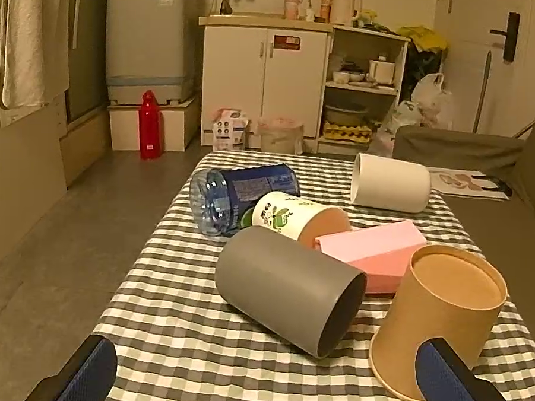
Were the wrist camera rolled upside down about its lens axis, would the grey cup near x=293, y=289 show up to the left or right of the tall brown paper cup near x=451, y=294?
right
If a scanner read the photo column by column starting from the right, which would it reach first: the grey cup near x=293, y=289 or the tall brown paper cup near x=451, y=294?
the tall brown paper cup
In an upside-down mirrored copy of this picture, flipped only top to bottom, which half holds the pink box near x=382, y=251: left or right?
right
